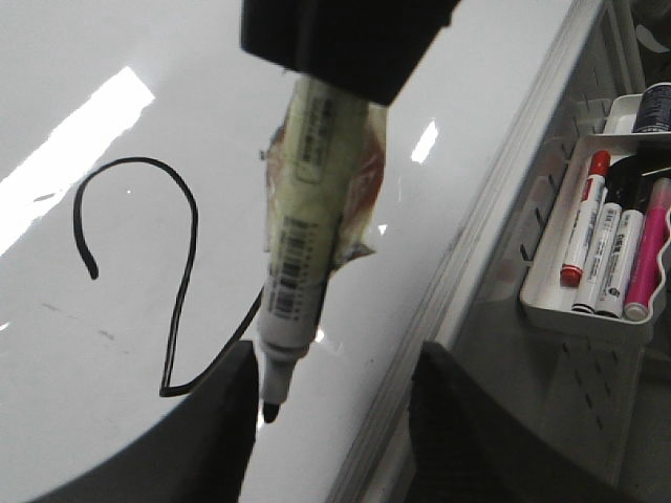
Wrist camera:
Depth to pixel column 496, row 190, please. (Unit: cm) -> 26.7 cm
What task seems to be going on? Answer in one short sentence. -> A gripper seems to be drawing a black line on a whiteboard with a marker.
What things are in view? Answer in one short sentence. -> There is a whiteboard with a black line on it, a white marker, black gripper fingers, and a white tray holding several markers.
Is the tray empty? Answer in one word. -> No
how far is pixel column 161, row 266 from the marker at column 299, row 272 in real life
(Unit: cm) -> 9.5 cm
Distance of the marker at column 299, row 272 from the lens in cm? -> 12.1 cm
